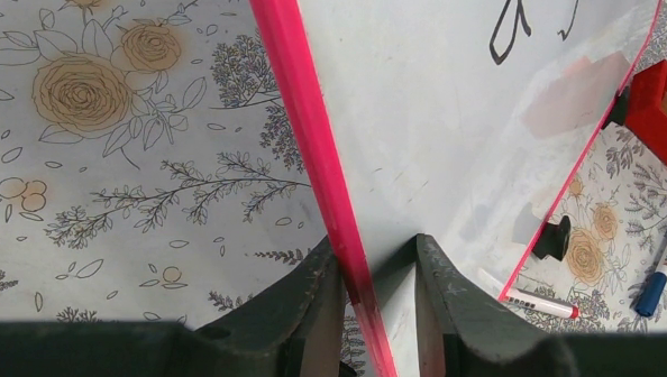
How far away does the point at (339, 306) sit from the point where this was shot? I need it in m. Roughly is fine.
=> About 0.12 meters
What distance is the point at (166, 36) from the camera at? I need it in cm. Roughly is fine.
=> About 26 centimeters
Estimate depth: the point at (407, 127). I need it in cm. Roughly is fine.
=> About 12 centimeters
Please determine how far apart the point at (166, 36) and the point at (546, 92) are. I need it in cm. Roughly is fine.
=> About 19 centimeters
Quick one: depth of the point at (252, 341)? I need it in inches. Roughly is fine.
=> About 3 inches
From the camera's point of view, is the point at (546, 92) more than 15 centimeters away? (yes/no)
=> Yes
